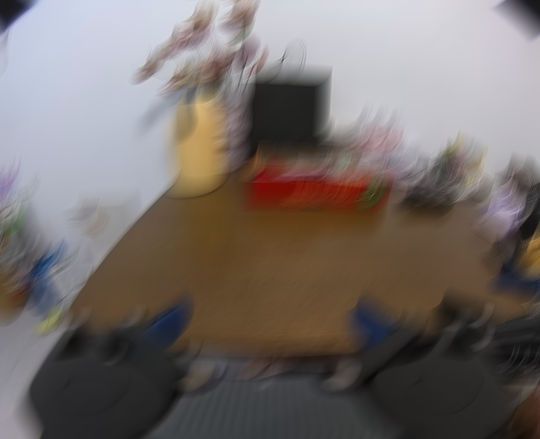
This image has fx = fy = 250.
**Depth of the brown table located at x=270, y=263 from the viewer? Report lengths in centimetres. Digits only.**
37.4

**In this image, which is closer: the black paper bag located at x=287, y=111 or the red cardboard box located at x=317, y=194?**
red cardboard box

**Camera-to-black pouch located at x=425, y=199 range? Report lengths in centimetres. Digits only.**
57.8

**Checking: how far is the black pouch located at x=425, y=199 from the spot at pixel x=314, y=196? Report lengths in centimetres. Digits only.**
32.1

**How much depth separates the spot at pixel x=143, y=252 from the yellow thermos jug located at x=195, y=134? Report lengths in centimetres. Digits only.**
17.2

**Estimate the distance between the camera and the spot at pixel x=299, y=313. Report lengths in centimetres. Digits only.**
29.1

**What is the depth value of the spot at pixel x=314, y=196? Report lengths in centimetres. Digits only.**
55.5

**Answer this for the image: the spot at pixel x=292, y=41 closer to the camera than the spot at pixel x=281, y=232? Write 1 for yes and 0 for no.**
0

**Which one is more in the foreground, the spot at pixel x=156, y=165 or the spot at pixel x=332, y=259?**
spot at pixel x=332, y=259

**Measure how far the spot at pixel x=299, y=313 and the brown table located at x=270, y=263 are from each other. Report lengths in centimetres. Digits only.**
10.5

